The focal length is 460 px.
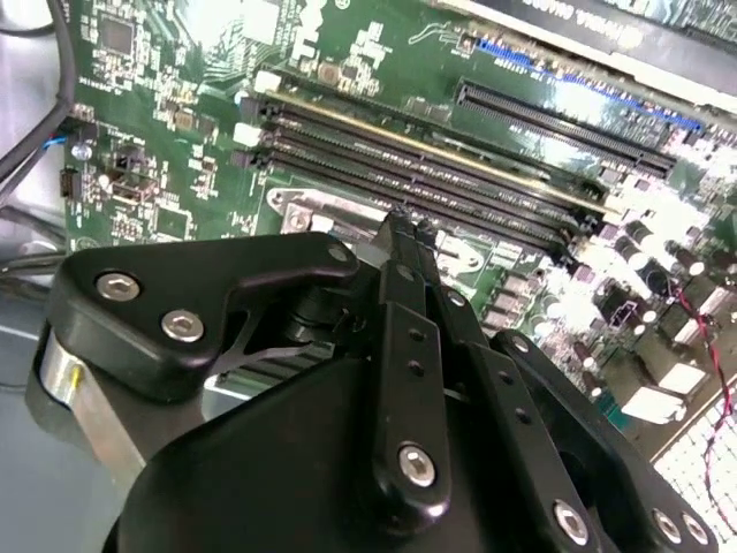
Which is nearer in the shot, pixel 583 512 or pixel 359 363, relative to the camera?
pixel 583 512

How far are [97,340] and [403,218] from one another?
0.109 m

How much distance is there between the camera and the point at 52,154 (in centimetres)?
21.5

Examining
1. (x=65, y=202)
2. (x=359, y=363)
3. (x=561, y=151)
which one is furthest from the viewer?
(x=65, y=202)

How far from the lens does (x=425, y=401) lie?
2.93 inches

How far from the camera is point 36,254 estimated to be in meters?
0.243

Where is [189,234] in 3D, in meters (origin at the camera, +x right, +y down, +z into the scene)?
(-0.084, -0.019, 0.217)

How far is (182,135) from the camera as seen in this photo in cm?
19.3

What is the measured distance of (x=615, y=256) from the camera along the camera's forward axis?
0.681 feet

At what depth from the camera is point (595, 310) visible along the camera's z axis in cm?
22.3

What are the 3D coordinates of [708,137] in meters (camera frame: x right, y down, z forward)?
(0.135, -0.054, 0.177)

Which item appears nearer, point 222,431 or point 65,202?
point 222,431

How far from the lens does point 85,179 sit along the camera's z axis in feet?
0.677

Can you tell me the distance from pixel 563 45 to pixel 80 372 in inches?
4.67

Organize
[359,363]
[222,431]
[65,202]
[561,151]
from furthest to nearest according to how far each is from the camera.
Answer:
[65,202], [561,151], [359,363], [222,431]

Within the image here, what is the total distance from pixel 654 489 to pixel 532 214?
132 mm

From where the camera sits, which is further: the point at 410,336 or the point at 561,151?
the point at 561,151

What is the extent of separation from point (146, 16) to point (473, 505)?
19.4 cm

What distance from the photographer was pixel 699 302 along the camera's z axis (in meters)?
0.202

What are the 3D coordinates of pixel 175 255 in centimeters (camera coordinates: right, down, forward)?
(-3.6, -0.4, 8.5)

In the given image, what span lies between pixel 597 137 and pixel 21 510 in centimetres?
26.9

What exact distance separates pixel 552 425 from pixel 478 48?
13.5 centimetres

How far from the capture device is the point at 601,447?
92 mm
